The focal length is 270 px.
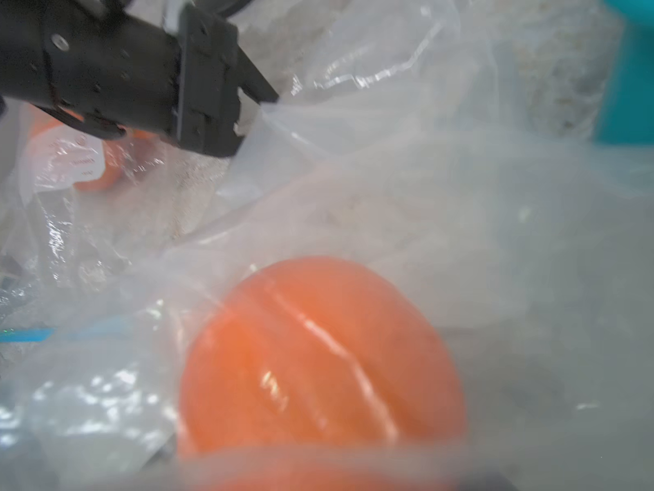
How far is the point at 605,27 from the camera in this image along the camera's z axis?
7.38 inches

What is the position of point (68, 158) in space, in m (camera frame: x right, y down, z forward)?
(-0.253, -0.079, 0.264)

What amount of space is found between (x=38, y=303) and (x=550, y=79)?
500 millimetres

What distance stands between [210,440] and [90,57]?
188 millimetres

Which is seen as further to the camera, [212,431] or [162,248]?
[162,248]

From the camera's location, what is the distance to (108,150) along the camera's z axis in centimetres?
27.1

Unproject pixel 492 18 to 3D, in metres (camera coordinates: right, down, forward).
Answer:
(0.126, -0.162, 0.218)

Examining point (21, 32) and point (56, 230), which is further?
point (56, 230)

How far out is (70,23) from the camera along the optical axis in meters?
0.137

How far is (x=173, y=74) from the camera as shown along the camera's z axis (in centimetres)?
16.4

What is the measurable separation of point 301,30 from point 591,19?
0.815 ft

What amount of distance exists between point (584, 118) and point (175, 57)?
0.245m

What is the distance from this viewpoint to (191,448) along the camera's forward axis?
4.50 inches

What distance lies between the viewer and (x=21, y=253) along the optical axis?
0.336m

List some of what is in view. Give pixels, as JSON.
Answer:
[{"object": "orange", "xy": [319, 360]}]

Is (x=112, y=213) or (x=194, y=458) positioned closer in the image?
(x=194, y=458)

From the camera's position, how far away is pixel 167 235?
0.263m

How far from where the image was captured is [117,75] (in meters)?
0.152
